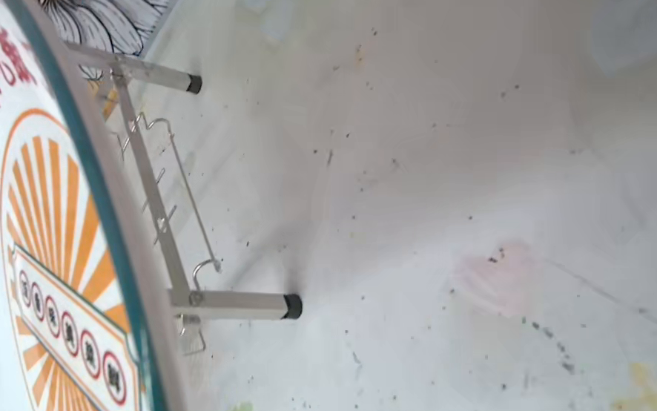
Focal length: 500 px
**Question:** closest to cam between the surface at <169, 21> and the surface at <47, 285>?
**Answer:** surface at <47, 285>

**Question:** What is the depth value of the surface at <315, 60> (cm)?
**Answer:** 34.9

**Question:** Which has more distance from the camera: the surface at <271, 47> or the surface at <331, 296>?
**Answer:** surface at <271, 47>

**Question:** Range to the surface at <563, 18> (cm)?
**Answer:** 24.9

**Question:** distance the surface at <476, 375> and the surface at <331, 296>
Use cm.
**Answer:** 9.3

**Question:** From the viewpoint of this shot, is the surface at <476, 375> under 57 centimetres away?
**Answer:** Yes.

